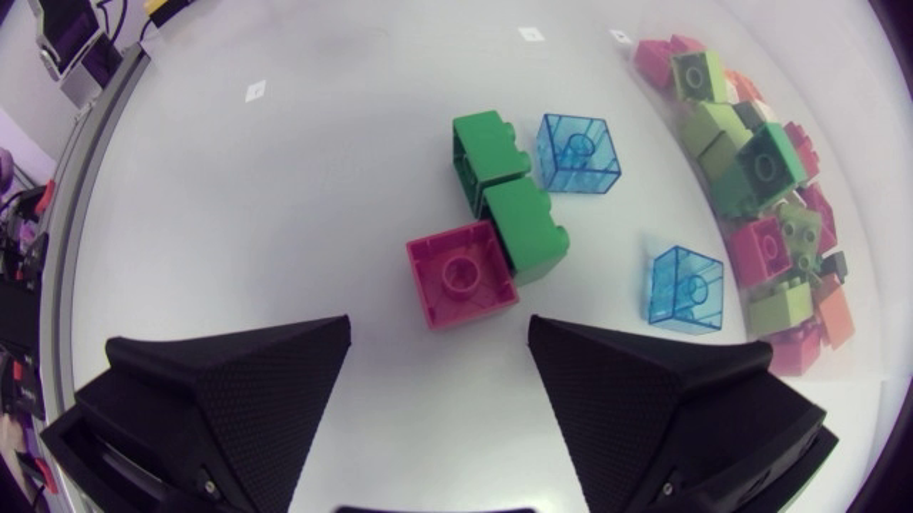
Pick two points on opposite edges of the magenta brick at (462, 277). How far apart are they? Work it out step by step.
True size ~ 3.1 cm
Endpoints: (449, 231), (474, 317)
Apparent size = sqrt((474 - 449)**2 + (317 - 231)**2) = 90 px
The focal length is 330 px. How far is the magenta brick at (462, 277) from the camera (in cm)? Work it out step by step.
Distance from the camera = focal length * true size / apparent size = 330 * 3.1 / 90 = 11.4 cm
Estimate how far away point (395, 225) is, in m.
0.14
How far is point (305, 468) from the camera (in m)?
0.10
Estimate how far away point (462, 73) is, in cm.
17.6
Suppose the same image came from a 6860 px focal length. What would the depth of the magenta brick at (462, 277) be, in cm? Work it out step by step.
Distance from the camera = focal length * true size / apparent size = 6860 * 3.1 / 90 = 236.3 cm
